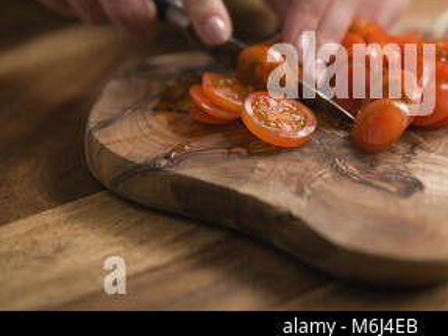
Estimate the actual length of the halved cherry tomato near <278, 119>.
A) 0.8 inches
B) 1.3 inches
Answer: B
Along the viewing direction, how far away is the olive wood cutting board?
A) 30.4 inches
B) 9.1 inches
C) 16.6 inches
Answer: C
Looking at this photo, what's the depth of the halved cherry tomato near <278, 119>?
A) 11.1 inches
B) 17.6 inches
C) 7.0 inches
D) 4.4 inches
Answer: B
